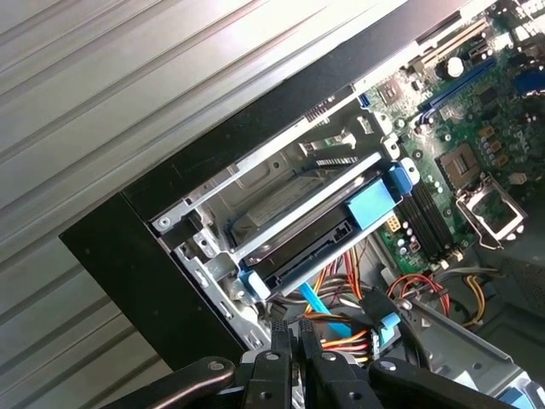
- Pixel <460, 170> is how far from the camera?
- About 14.8 in
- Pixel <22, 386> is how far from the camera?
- About 12.8 in
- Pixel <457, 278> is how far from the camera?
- About 15.4 in
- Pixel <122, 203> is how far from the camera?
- About 6.2 in
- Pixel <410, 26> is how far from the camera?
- About 7.0 in
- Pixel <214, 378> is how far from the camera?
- About 3.8 in
